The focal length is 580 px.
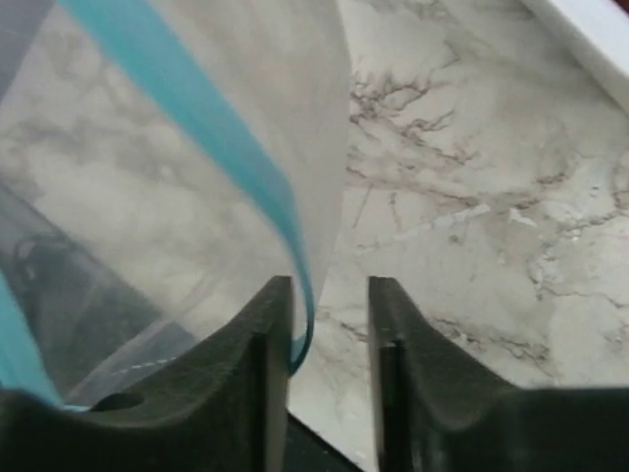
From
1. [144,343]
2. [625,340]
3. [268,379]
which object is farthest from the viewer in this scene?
[144,343]

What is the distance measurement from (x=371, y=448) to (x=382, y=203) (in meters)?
0.149

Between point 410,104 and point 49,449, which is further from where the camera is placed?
point 410,104

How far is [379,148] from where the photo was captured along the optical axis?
37.7 centimetres

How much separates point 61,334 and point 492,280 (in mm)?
310

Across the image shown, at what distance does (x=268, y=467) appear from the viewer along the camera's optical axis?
0.318 ft

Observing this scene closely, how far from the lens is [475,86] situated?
1.159ft

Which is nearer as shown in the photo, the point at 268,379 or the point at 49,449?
the point at 49,449

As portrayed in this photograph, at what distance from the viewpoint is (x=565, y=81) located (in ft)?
1.075

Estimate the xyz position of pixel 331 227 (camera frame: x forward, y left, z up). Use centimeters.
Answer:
(38.4, -1.2, 0.6)

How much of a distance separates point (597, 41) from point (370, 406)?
0.804 ft

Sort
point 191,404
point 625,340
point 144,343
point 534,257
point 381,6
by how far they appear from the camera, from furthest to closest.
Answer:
point 144,343, point 381,6, point 534,257, point 625,340, point 191,404

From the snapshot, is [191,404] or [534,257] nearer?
[191,404]

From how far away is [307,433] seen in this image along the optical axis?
1.213 feet

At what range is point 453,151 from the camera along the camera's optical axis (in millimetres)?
353

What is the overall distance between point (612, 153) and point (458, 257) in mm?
103

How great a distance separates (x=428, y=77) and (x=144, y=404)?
0.333 metres

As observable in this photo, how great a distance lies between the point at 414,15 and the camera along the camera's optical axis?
381mm

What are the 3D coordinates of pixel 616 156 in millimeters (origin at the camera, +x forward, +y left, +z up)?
(308, -167, 44)

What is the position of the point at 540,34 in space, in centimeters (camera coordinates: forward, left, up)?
(33.9, -13.7, 12.2)

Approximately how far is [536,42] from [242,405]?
327mm

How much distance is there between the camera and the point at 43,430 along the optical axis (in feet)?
0.120

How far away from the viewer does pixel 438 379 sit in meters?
0.081
